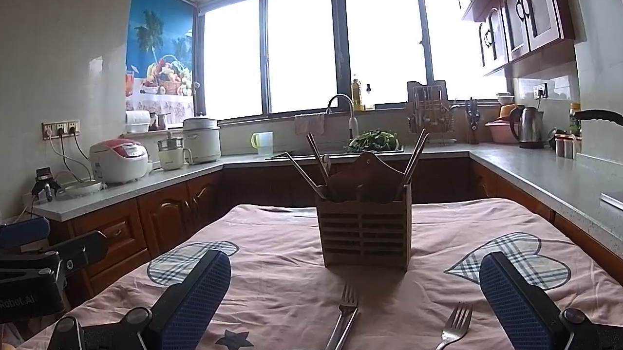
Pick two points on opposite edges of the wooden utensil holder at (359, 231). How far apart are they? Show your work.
Real size: about 14.7 cm
Edge pixels: (319, 227), (410, 227)
Apparent size = 410 - 319 = 91 px
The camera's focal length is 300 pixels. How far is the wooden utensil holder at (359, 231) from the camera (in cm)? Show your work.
Distance = focal length * real size / apparent size = 300 * 14.7 / 91 = 48.5 cm
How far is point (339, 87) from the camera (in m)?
2.27
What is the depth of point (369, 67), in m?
2.23
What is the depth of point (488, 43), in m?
1.67
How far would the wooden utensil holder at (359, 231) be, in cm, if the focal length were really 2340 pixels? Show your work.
Distance = focal length * real size / apparent size = 2340 * 14.7 / 91 = 378.0 cm
